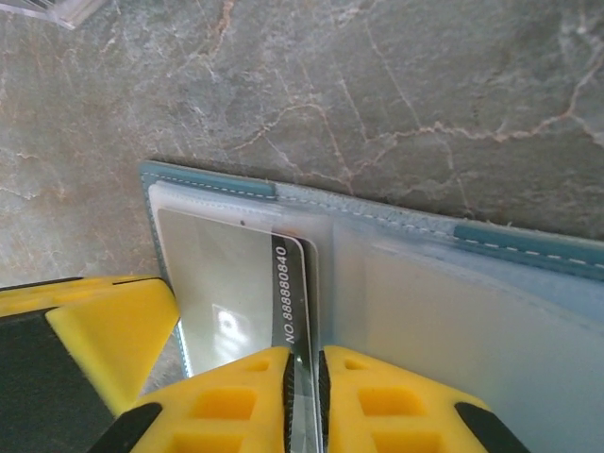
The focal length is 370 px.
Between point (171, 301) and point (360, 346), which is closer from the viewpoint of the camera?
point (360, 346)

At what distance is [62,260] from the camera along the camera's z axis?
0.201 m

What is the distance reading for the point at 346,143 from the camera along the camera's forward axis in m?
0.077

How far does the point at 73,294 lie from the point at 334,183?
0.088 m

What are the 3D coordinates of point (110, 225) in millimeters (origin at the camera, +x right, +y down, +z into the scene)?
(-81, 1, 152)

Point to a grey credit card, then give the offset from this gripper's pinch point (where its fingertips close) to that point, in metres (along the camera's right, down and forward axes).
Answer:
(236, 274), offset (-0.020, -0.021, 0.012)

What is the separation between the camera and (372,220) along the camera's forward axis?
0.260 feet

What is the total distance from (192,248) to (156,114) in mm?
42

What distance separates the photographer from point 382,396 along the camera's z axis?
7.0cm

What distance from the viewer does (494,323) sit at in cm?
7.1

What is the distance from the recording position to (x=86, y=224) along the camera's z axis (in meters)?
0.166

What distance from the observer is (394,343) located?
3.35 inches

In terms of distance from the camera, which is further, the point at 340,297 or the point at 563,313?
the point at 340,297

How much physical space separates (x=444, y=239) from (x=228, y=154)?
0.192 feet

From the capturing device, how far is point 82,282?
0.133 meters

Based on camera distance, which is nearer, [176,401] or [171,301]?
[176,401]

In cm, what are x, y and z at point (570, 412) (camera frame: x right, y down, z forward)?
(5.0, 3.5, 6.8)
